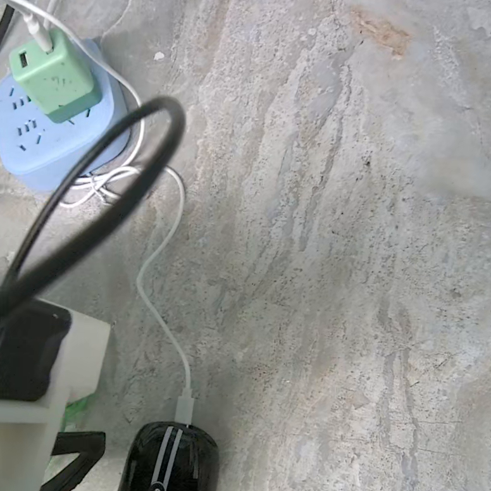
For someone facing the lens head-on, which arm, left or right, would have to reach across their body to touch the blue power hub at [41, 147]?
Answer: Left
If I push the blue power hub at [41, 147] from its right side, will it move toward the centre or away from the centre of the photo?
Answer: Away from the centre
